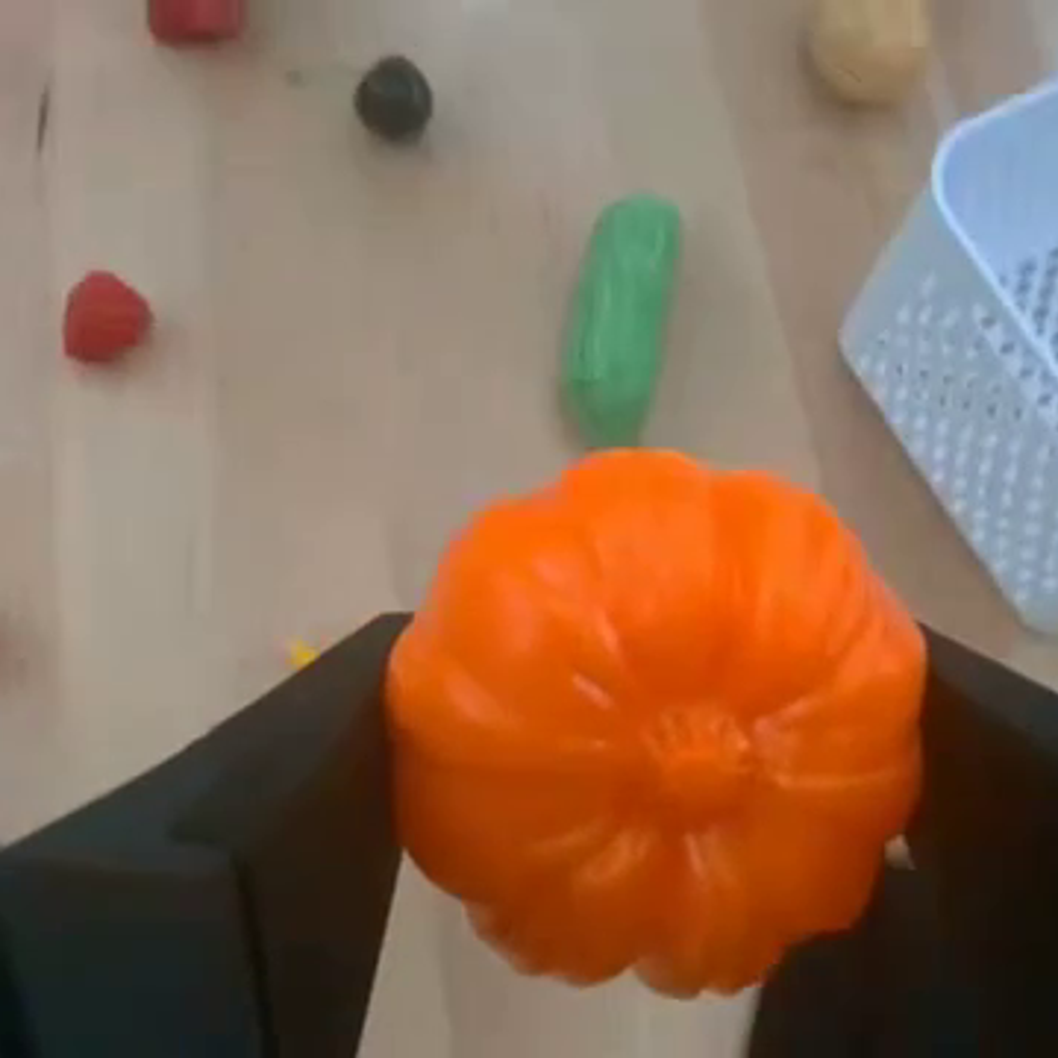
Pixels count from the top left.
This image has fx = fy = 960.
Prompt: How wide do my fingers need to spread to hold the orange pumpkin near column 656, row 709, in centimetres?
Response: 5.1

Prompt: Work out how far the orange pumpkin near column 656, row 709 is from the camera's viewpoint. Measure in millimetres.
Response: 85

